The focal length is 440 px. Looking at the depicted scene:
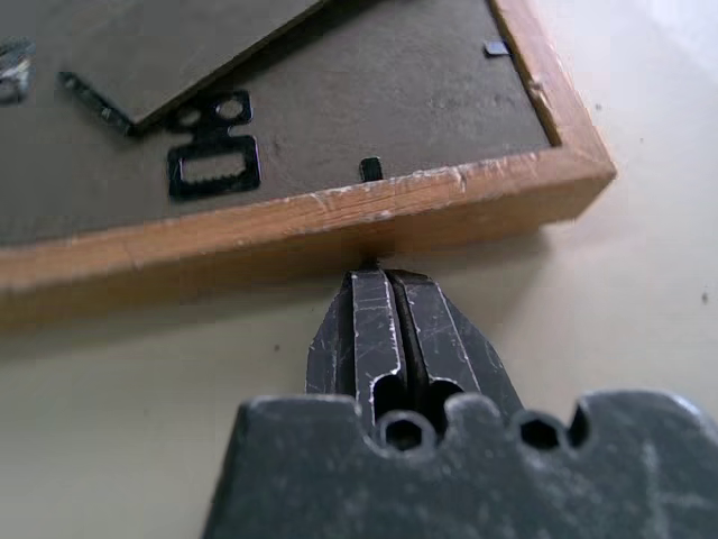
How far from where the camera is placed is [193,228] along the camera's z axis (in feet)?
0.309

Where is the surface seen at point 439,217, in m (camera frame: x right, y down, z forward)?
(0.019, -0.011, 0.096)

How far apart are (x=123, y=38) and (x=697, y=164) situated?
16.4 centimetres

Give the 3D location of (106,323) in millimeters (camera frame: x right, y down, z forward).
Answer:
(-60, 13, 107)

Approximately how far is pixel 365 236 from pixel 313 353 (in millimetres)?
33

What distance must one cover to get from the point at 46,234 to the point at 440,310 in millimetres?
88

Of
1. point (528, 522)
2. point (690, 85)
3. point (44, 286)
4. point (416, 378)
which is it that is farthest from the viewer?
point (690, 85)

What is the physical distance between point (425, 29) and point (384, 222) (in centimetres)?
6.1

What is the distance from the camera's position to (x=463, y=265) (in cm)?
10.8

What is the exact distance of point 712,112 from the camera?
0.130 meters

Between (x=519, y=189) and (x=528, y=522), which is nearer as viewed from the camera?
(x=528, y=522)

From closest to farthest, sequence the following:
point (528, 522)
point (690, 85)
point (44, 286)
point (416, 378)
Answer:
point (528, 522) → point (416, 378) → point (44, 286) → point (690, 85)

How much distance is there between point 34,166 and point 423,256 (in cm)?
9.8

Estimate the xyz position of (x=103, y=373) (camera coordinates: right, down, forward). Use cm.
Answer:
(-5.8, 2.4, 10.2)

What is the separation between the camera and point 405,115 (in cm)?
10.8

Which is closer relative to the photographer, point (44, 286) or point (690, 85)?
point (44, 286)

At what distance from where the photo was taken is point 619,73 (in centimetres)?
13.7

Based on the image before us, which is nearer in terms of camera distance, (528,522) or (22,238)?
(528,522)

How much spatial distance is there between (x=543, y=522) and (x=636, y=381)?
0.244 ft

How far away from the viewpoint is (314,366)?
0.230 feet

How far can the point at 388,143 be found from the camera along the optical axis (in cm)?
10.5

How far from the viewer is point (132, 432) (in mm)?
96

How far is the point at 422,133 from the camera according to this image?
0.105 metres
